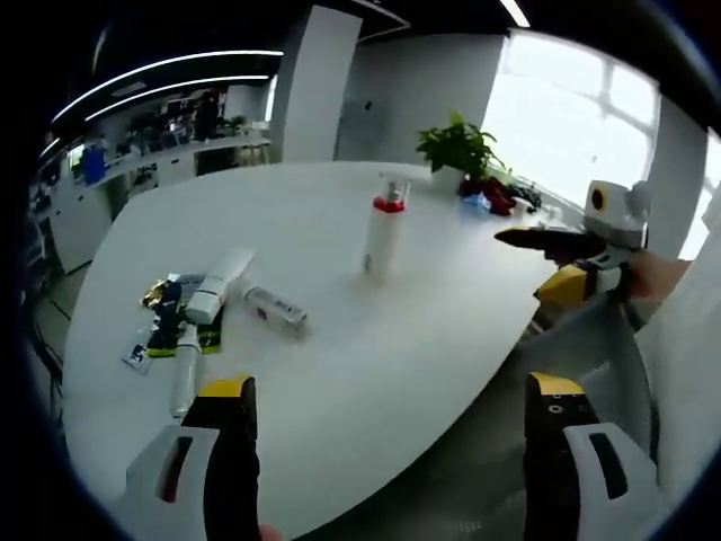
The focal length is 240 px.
Query: Say the depth of the potted plant near (456, 149).
Result: 852 millimetres
Query: What is the depth value of the bottle near (389, 205)?
Result: 312 millimetres
Query: I'd like to know the width of the bottle near (389, 205).
Result: 47 millimetres
Query: Tell me the distance between the potted plant near (456, 149) and the bottle near (389, 205).
Result: 752 millimetres
